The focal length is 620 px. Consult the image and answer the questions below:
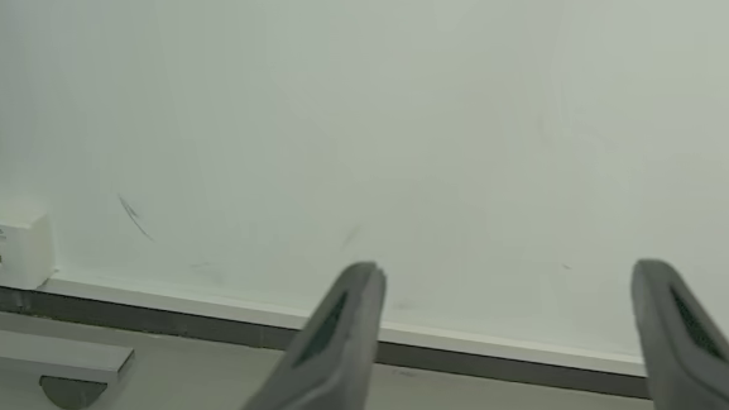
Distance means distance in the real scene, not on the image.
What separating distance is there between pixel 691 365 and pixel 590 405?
0.83 meters

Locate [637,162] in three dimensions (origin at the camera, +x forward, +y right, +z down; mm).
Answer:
(689, 324, -52)

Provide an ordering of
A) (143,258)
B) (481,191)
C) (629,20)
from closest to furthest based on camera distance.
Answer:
1. (629,20)
2. (481,191)
3. (143,258)

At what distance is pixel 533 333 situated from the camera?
81.5cm

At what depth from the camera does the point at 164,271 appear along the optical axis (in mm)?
856

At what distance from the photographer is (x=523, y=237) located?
2.479ft

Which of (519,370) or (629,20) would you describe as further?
(519,370)

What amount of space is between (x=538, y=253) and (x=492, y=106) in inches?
8.00

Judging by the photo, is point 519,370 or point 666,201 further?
point 519,370

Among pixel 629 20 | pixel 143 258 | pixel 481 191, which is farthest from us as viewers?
pixel 143 258

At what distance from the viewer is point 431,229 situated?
77.1 centimetres

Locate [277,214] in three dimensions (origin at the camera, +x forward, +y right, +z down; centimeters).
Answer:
(79.4, -10.3, 1.3)

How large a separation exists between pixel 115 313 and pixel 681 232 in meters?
0.75

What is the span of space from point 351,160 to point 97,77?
0.29 metres

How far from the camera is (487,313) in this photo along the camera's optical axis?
81.3 cm

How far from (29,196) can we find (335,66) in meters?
0.42

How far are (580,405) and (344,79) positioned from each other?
21.37 inches

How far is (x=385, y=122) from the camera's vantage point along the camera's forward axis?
72.0 cm

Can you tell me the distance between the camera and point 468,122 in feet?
2.31

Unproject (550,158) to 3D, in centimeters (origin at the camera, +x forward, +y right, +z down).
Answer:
(70.6, 22.0, -5.6)

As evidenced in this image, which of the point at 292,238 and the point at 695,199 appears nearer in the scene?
the point at 695,199

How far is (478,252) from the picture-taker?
774 mm

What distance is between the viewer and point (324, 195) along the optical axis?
0.77 metres
